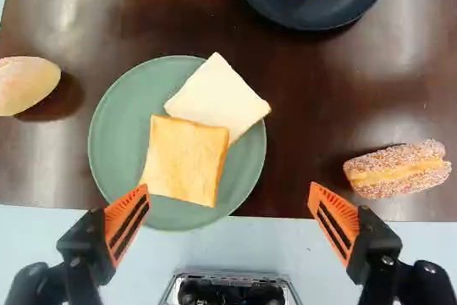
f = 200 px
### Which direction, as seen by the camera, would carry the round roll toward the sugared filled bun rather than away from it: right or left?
right

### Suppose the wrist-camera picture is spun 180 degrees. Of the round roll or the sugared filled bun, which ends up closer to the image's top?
the sugared filled bun

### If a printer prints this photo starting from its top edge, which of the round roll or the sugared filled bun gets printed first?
the round roll

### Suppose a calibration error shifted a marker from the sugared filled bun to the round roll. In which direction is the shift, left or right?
left

